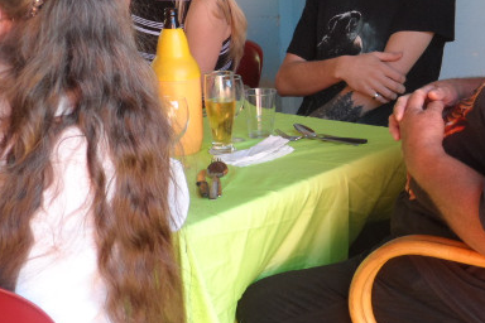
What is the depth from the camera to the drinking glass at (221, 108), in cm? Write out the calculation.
Edge pixels: (222, 71), (221, 154)
True size across the view: about 16.9 cm
Apparent size = sqrt((222 - 221)^2 + (154 - 71)^2) = 83 px
Focal length: about 1230 px
Depth = focal length * true size / apparent size = 1230 * 16.9 / 83 = 250.4 cm
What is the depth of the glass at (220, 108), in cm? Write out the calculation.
Edge pixels: (220, 71), (220, 154)
True size across the view: about 16.8 cm
Apparent size = 154 - 71 = 83 px
Depth = focal length * true size / apparent size = 1230 * 16.8 / 83 = 249.0 cm
